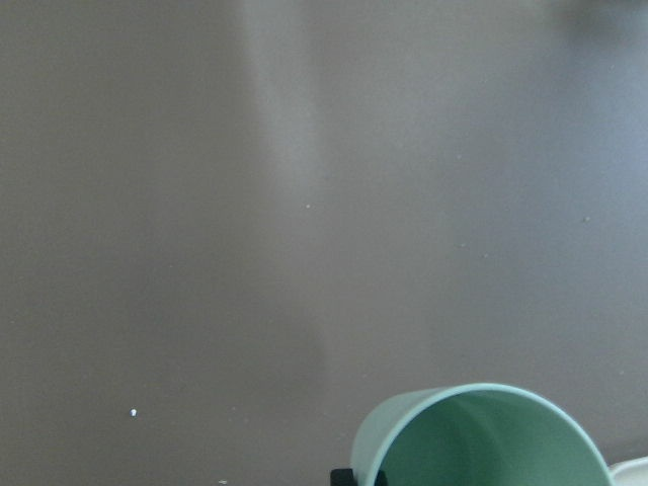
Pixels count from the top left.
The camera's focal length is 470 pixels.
the spot at pixel (293, 142) observed depth (cm)	32
the spot at pixel (287, 187) z distance from camera (cm)	31
depth of the spot at pixel (238, 436) (cm)	27
the spot at pixel (537, 26) or the spot at pixel (461, 286) in front	spot at pixel (461, 286)
distance the spot at pixel (287, 187) to the spot at pixel (537, 26) (cm)	25
the spot at pixel (135, 97) distance from viewpoint (cm)	31
estimated depth of the spot at pixel (465, 86) (cm)	35
estimated 3D distance, the spot at pixel (238, 436) to the spot at pixel (465, 86) (cm)	29
